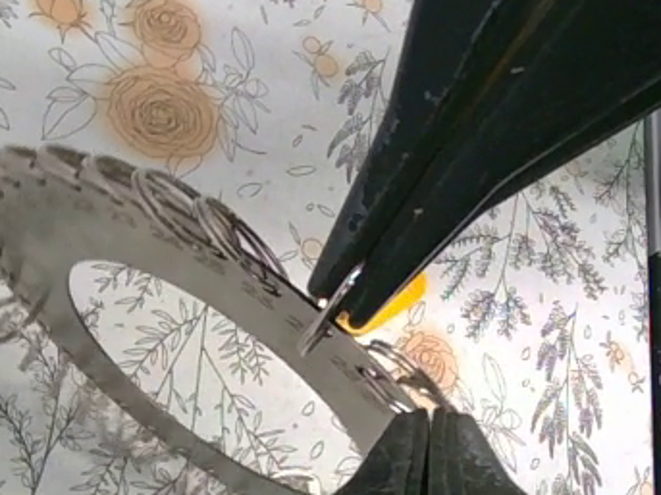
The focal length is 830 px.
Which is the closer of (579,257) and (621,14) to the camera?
(621,14)

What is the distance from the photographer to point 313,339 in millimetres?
152

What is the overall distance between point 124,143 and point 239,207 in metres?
0.05

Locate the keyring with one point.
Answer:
(130,220)

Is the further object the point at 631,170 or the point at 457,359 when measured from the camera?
the point at 631,170

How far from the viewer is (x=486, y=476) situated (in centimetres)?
10.3

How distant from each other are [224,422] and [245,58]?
0.15 m

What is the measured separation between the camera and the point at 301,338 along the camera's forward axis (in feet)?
0.50

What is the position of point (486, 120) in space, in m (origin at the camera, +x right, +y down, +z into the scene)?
(0.021, -0.017, 0.111)

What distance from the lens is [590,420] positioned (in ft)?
1.13

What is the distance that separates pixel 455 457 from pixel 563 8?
5.9cm

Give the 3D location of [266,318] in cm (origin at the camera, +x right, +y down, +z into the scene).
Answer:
(-1.1, 1.4, 15.9)

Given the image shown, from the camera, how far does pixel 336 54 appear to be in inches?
14.94

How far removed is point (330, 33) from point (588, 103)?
292 millimetres

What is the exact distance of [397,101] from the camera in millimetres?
117

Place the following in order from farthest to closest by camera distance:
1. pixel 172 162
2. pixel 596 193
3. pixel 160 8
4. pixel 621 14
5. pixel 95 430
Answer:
pixel 596 193 → pixel 160 8 → pixel 172 162 → pixel 95 430 → pixel 621 14

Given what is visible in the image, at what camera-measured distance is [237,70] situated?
1.175 ft

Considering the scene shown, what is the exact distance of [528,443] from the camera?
1.085 ft
